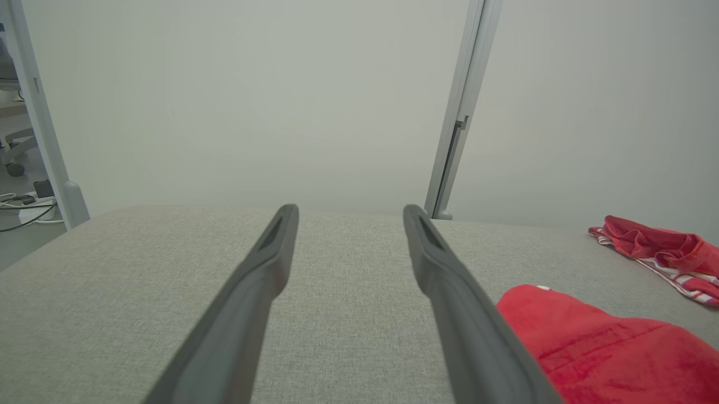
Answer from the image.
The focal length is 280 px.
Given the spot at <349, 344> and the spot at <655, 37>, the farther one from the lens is the spot at <655, 37>.
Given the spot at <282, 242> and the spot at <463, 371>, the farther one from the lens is the spot at <282, 242>.
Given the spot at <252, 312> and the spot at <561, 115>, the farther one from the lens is the spot at <561, 115>.
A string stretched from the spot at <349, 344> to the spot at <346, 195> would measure 20.5 inches.
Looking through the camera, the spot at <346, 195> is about 28.7 inches away.
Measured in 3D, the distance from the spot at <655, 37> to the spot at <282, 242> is 36.3 inches.
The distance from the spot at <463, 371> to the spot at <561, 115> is 31.1 inches.
